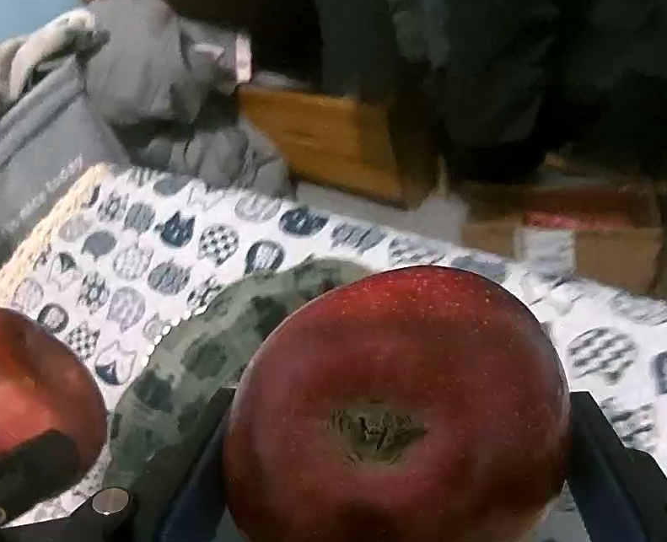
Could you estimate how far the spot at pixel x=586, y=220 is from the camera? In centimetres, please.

Approx. 65.8 cm.

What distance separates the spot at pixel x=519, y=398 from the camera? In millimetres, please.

Approx. 79 mm.

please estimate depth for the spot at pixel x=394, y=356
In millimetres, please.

Approx. 81 mm.

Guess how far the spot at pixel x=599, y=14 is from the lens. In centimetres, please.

Approx. 44.2 cm.

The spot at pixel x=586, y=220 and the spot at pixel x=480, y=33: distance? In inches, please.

Approx. 13.7 in.

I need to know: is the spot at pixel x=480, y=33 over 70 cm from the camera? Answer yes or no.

No.

